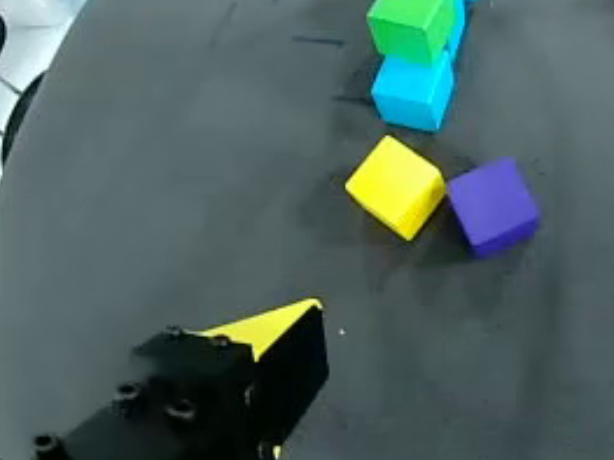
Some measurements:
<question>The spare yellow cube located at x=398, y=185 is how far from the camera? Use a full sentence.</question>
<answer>From where the picture was taken, the spare yellow cube located at x=398, y=185 is about 8.0 inches away.</answer>
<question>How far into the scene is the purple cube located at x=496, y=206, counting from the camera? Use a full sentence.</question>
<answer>The picture puts the purple cube located at x=496, y=206 at a depth of 7.4 inches.</answer>
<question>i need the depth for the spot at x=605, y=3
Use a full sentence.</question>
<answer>In this image, the depth of the spot at x=605, y=3 is roughly 8.5 inches.</answer>
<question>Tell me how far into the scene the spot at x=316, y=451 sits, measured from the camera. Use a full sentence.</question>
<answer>The distance from the camera to the spot at x=316, y=451 is 8.6 inches.</answer>
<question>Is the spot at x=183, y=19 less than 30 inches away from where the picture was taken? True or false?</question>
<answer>True.</answer>
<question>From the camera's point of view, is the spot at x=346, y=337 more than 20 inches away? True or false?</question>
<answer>False.</answer>
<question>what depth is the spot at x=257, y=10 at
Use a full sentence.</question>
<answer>Along the camera's viewing axis, the spot at x=257, y=10 is 12.0 inches out.</answer>
